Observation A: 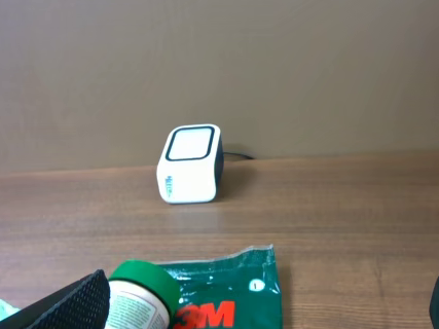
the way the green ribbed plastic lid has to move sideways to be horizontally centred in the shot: right.
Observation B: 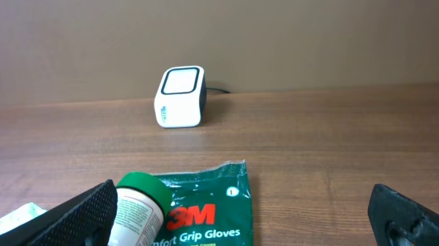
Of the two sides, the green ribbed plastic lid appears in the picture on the left.
